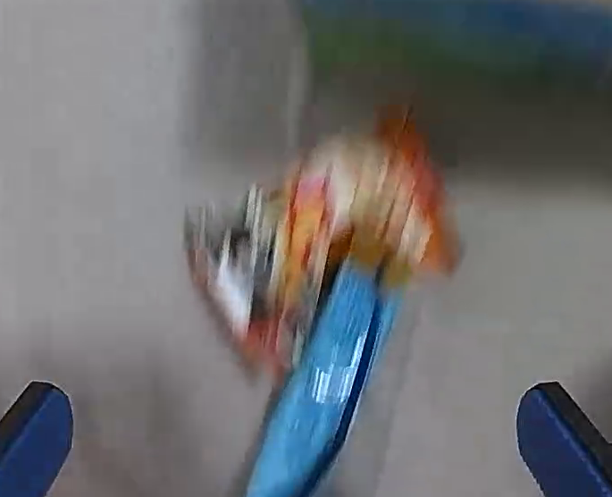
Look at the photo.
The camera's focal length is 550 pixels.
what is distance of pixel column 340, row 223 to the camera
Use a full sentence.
The camera sees pixel column 340, row 223 at a depth of 196 mm.
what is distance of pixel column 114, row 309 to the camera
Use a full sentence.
The camera sees pixel column 114, row 309 at a depth of 214 mm.
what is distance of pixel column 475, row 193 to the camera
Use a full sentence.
The camera sees pixel column 475, row 193 at a depth of 212 mm.
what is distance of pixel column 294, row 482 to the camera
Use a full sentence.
The camera sees pixel column 294, row 482 at a depth of 192 mm.
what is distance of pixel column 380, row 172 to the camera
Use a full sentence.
The camera sees pixel column 380, row 172 at a depth of 197 mm.
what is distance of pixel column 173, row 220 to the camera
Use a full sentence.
The camera sees pixel column 173, row 220 at a depth of 216 mm.
